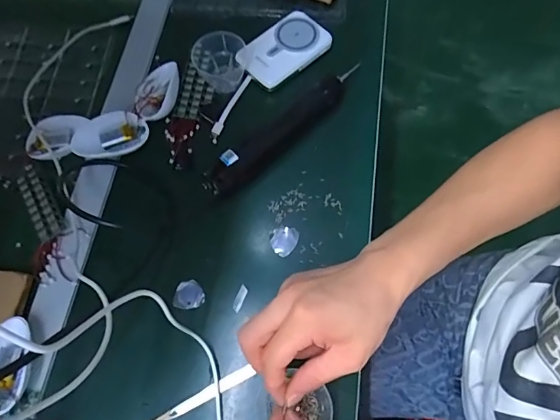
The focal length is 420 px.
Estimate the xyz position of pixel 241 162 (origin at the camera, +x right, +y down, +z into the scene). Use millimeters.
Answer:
(-44, -55, 485)

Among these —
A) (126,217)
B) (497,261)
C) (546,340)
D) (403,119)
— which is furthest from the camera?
(403,119)

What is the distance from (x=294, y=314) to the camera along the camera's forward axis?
11.94 inches

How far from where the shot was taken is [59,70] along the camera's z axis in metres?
0.55

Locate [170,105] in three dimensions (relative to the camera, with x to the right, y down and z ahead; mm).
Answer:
(-128, -123, 490)

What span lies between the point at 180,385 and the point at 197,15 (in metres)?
0.46

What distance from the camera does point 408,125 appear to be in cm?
135.2

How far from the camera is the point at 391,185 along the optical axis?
121.8 centimetres

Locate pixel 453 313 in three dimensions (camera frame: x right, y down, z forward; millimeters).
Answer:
(222, 133, 536)

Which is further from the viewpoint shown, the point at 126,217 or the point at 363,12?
the point at 363,12

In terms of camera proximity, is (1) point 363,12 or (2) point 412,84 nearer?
(1) point 363,12

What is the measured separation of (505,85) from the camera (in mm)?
1370

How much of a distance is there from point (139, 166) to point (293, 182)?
0.18m

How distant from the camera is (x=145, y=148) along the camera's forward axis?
1.616ft

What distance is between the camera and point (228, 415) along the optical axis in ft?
1.28

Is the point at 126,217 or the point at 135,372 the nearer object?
the point at 135,372

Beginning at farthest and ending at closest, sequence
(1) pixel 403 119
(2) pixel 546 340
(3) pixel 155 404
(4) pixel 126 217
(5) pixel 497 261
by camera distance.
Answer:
1. (1) pixel 403 119
2. (5) pixel 497 261
3. (4) pixel 126 217
4. (3) pixel 155 404
5. (2) pixel 546 340

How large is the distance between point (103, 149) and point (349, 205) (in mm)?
288

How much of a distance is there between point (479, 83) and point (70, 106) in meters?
1.31

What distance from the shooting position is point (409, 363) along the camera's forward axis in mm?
532

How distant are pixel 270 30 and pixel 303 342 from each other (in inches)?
15.82

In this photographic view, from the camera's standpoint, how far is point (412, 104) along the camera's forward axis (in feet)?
4.52

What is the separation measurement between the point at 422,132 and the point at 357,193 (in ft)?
3.18
